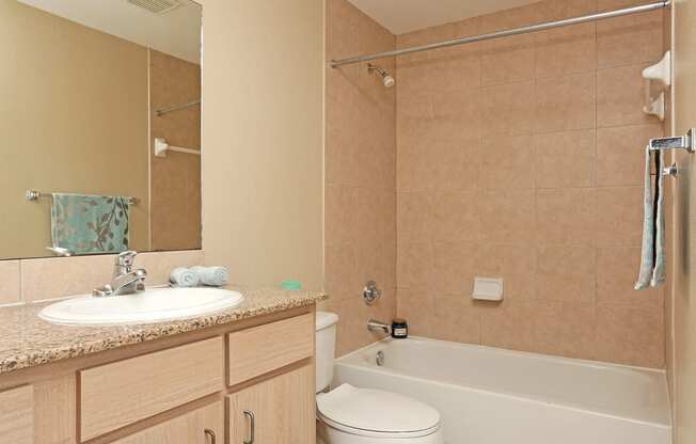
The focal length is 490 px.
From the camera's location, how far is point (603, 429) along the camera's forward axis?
1.82 metres

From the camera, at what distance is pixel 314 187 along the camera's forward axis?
2439 mm

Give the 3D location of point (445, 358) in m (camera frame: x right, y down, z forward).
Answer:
(0.57, 0.80, 2.89)

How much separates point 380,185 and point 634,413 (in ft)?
5.67

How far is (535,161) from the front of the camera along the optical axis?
9.03ft

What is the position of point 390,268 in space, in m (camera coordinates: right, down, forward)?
(0.27, 0.29, 3.11)

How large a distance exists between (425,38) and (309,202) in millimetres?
1447

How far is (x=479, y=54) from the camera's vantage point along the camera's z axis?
9.57ft

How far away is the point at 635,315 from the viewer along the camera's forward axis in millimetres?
2498

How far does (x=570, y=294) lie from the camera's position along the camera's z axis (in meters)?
2.66

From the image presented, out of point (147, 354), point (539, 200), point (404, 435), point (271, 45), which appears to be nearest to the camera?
point (147, 354)

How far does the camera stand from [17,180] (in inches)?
52.0

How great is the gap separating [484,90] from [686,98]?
6.13ft

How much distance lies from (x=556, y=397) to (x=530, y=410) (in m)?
0.70

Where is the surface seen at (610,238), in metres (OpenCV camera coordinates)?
(1.36, 0.09, 2.56)

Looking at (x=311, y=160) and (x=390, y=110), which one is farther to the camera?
(x=390, y=110)

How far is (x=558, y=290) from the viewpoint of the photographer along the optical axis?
2.69m

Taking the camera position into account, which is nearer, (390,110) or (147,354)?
(147,354)

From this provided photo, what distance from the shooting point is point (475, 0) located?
2715mm

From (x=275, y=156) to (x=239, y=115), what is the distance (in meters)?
0.28

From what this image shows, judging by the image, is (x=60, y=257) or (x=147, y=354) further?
(x=60, y=257)

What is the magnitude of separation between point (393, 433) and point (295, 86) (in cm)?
155

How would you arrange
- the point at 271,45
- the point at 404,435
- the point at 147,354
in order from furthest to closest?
1. the point at 271,45
2. the point at 404,435
3. the point at 147,354
